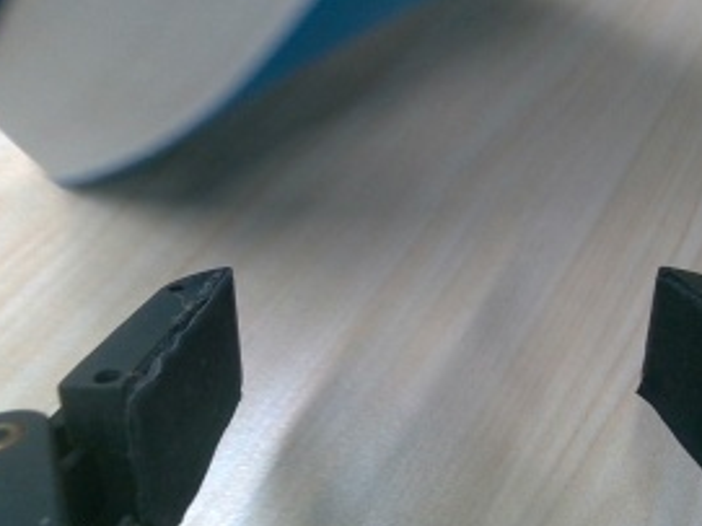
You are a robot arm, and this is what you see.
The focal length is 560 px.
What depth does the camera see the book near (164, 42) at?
12.9 cm
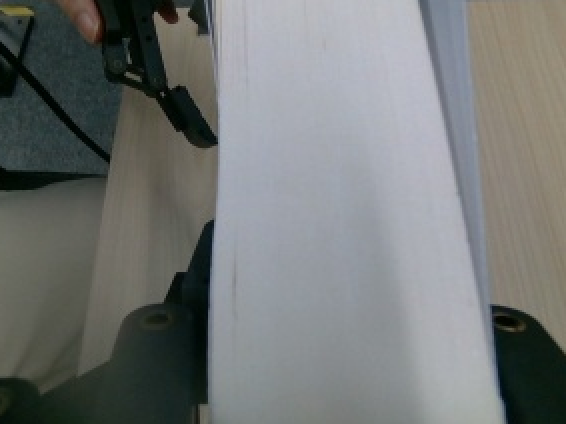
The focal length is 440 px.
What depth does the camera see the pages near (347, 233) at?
7.1 cm
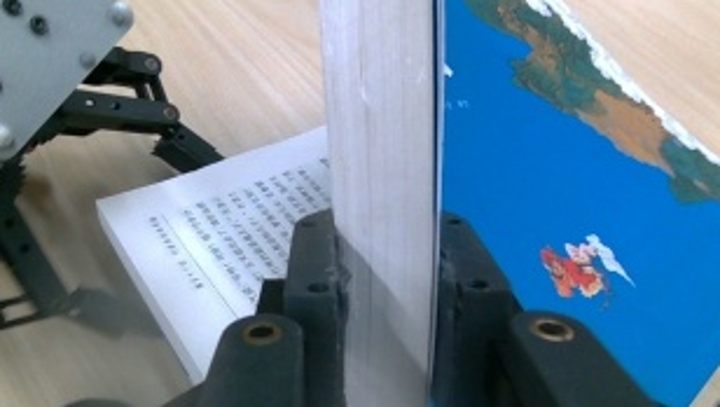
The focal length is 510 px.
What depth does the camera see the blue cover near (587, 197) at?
25.1 cm
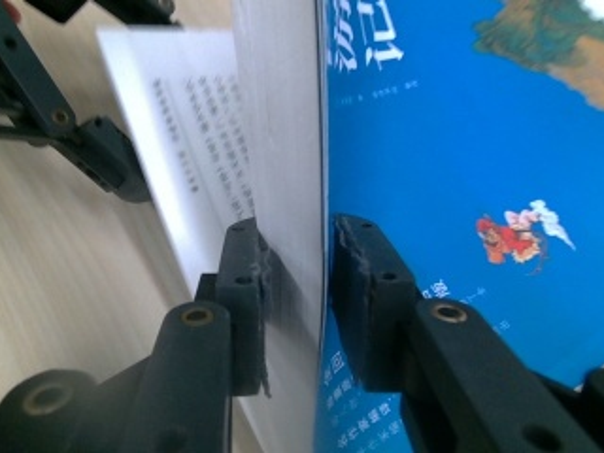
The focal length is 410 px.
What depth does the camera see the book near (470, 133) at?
20.6 cm
